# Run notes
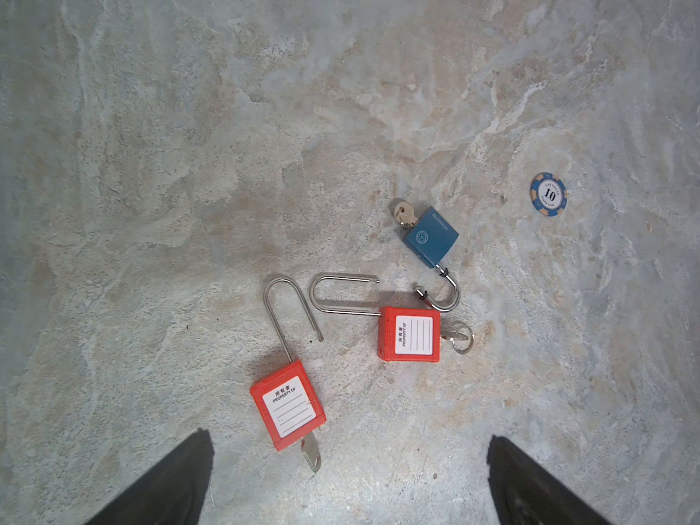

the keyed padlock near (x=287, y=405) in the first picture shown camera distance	19.8 cm
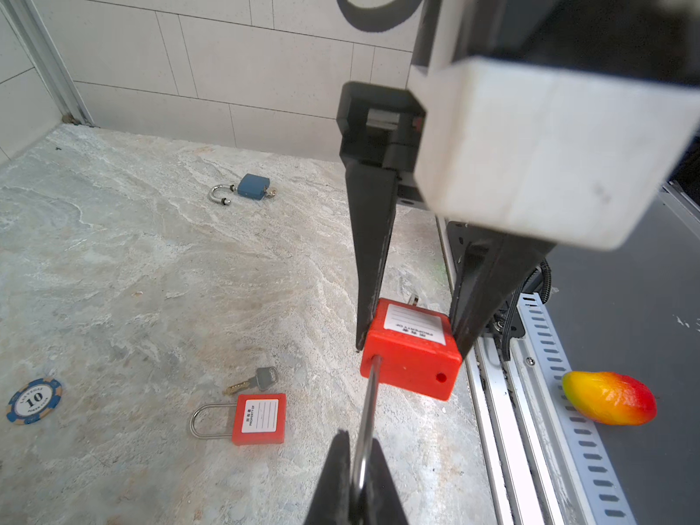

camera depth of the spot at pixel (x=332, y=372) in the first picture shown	22.7 cm
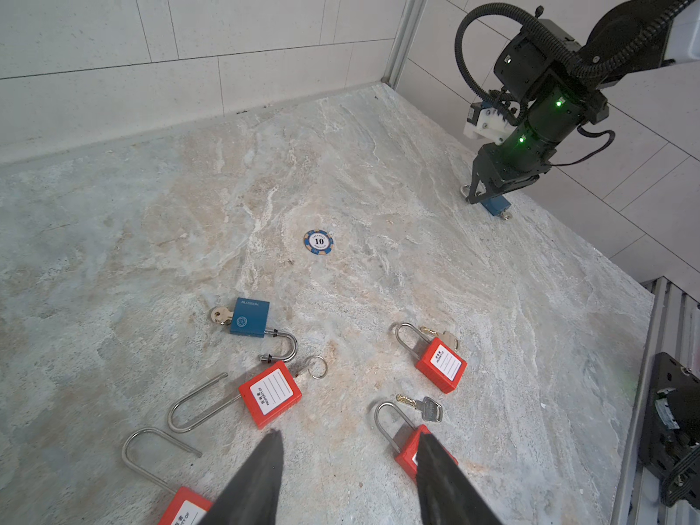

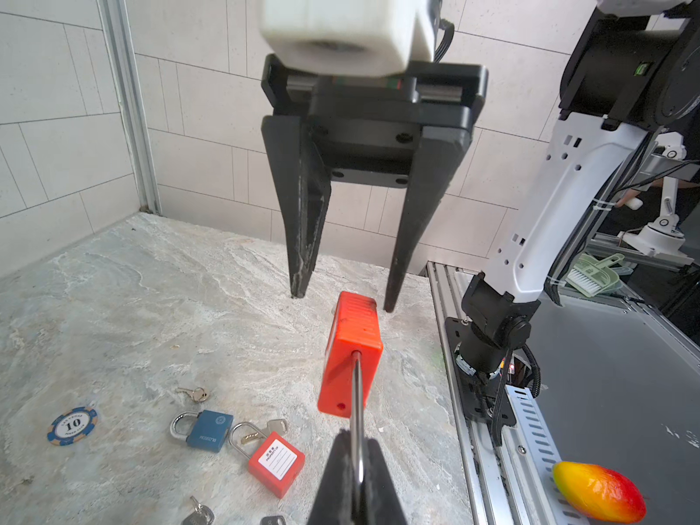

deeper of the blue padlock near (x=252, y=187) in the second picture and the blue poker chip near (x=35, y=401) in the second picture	The blue padlock
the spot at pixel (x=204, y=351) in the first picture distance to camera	21.2 cm
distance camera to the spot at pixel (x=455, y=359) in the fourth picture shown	47.3 cm
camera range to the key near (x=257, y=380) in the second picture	30.5 cm
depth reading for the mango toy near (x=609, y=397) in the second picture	29.2 cm
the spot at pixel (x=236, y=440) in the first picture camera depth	20.7 cm
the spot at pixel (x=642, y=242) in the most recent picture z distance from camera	103.0 cm
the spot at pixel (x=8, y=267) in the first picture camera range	19.6 cm
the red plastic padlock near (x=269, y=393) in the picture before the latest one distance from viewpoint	25.9 cm
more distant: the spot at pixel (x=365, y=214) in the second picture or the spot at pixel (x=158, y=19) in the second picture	The spot at pixel (x=158, y=19) in the second picture
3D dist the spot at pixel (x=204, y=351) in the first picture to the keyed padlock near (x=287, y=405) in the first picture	7.2 cm
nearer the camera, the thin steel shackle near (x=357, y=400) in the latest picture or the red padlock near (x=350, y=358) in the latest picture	The thin steel shackle
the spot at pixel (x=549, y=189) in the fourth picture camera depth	31.9 cm
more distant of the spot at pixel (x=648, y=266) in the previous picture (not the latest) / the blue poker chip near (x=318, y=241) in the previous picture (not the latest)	The spot at pixel (x=648, y=266) in the previous picture (not the latest)
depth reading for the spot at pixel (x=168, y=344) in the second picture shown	32.0 cm
